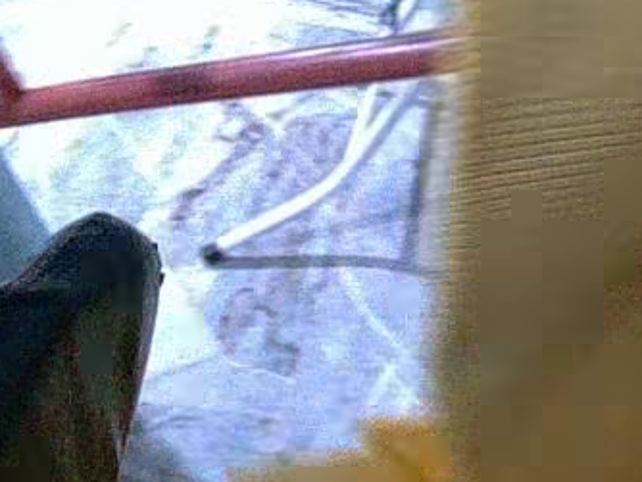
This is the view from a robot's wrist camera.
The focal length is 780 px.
Question: How far away from the viewer does point <489, 183> sit?
Answer: Approximately 8.0 cm

Question: How far away from the viewer does point <89, 252> sit?
Answer: Approximately 8.6 cm

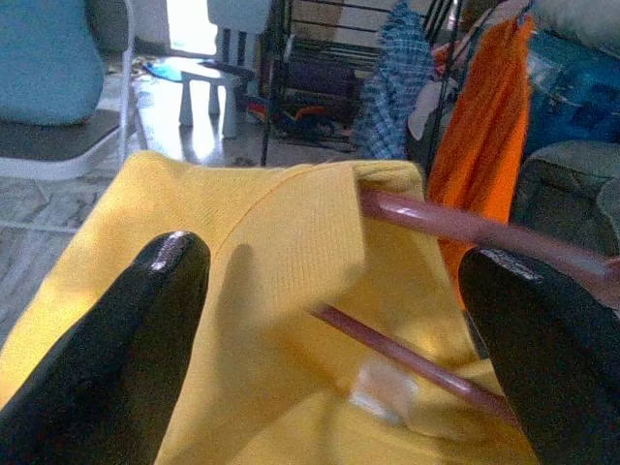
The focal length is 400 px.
Question: How far away from the viewer does point <412, 296> sit?
Answer: Approximately 12.8 cm

Question: How far away from the viewer does point <551, 81> sit?
Answer: Approximately 91.8 cm

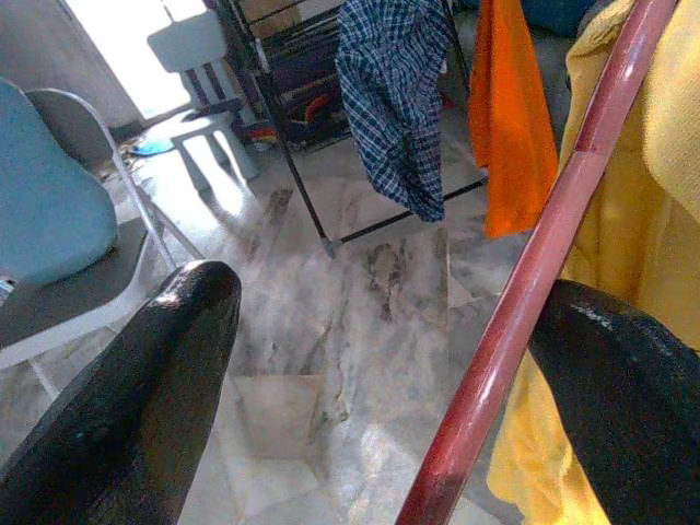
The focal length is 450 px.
Question: How far away from the viewer does point <8, 137> sit?
Answer: Approximately 87.9 cm

Question: How far away from the viewer does point <384, 401> sit?
Answer: Approximately 93.5 cm

